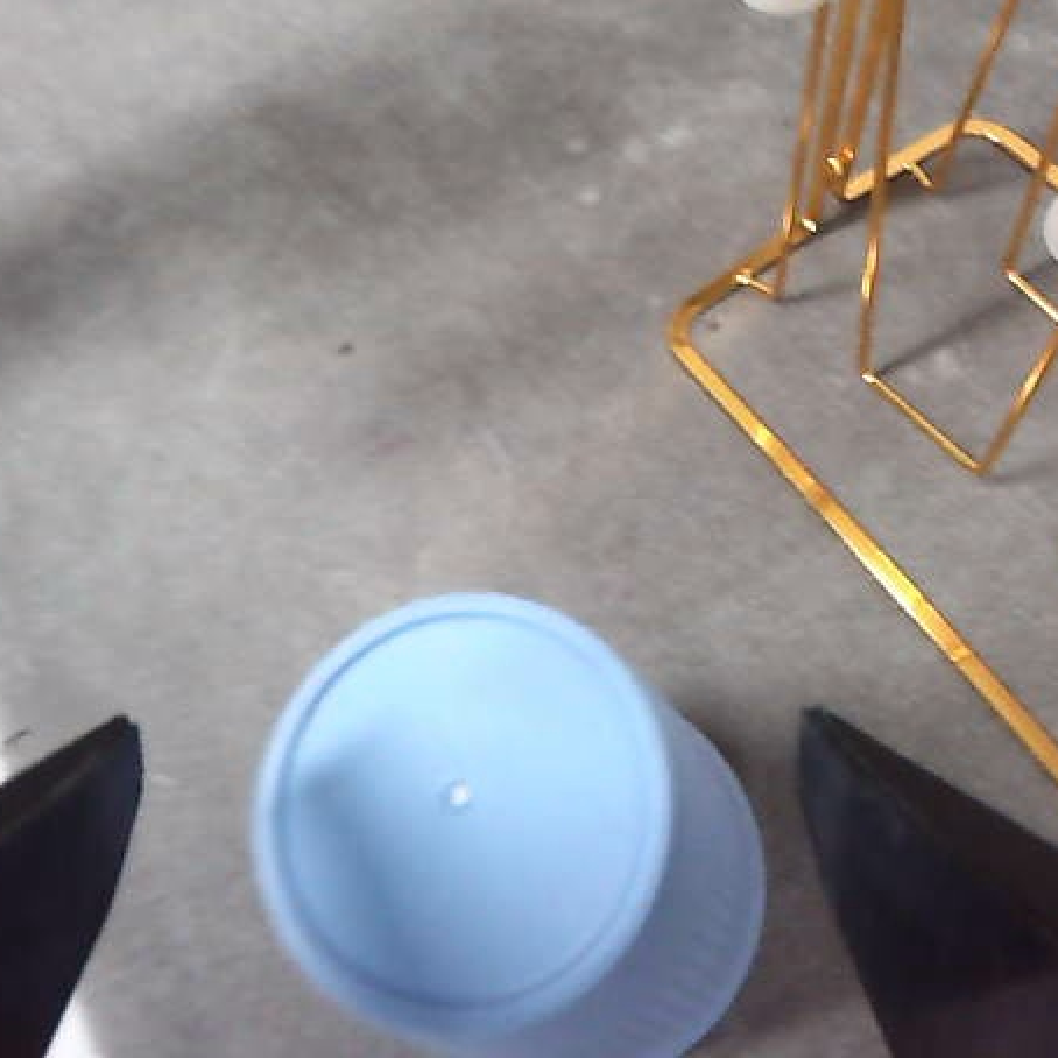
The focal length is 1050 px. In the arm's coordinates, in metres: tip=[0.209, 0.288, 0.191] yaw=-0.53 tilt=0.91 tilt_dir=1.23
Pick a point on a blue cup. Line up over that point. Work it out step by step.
Blue cup: at (509, 865)
Spot straight below the gripper: (511, 792)
Offset right in the picture ≈ -0.001 m
Offset up in the picture ≈ -0.010 m
Picture right, in the arm's axes = (cos(yaw), sin(yaw)) = (cos(-0.53), sin(-0.53)) = (0.863, -0.506)
Picture up, in the arm's axes = (-sin(yaw), cos(yaw)) = (0.506, 0.863)
Move = offset right × picture right + offset up × picture up = -0.001 × (0.863, -0.506) + (-0.010) × (0.506, 0.863) = (-0.006, -0.008) m
Goal = tip + move = (0.209, 0.288) + (-0.006, -0.008) = (0.203, 0.280) m
Length of the move = √((-0.006)² + (-0.008)²) = 0.010 m
Lined up already (within 0.02 m)? 0.010 < 0.02, so yes
